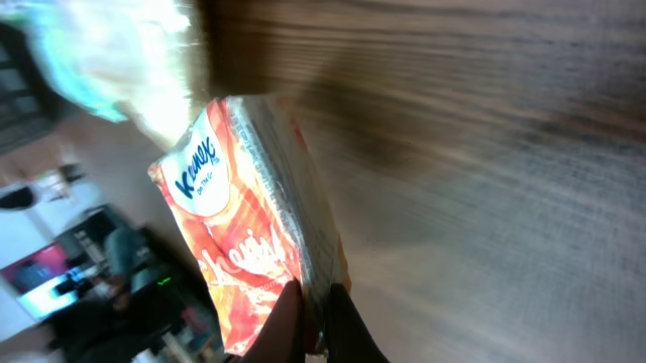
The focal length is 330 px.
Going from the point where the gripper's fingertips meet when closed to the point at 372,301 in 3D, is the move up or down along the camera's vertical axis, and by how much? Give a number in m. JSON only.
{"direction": "down", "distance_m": 0.029}

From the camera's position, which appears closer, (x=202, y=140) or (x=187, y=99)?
(x=202, y=140)

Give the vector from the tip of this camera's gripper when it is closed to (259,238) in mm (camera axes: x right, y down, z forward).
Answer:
(-17, -18, 2)

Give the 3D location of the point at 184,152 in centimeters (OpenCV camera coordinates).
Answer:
(-4.4, -0.9, 10.6)

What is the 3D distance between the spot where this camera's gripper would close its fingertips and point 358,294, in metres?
0.090

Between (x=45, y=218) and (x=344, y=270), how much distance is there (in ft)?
11.699

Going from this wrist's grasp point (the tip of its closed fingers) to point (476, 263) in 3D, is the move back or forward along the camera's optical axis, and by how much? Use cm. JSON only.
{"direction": "forward", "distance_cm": 2.0}

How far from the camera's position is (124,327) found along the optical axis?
39.9 centimetres

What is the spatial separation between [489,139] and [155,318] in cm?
44.9

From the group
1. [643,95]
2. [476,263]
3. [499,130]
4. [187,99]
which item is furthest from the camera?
[187,99]

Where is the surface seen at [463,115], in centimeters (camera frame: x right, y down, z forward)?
(4.1, -1.8, 9.3)

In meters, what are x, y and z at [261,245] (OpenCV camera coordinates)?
(-0.017, 0.019, 0.097)

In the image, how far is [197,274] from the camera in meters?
0.419

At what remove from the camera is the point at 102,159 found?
48.8 centimetres

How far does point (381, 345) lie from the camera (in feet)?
0.613

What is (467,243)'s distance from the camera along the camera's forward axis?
0.113 metres

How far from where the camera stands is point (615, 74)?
0.222 feet

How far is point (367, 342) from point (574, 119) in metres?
0.069

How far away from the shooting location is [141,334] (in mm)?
402

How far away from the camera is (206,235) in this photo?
0.366 feet

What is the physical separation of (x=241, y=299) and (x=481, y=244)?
0.083 metres

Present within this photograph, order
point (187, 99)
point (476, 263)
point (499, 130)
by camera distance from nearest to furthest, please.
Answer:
point (499, 130)
point (476, 263)
point (187, 99)

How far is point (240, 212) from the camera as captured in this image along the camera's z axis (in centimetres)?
9.8

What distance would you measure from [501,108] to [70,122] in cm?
63.0

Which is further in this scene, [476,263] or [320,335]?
[476,263]

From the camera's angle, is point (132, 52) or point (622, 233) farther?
point (132, 52)

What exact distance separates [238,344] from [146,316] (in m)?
0.370
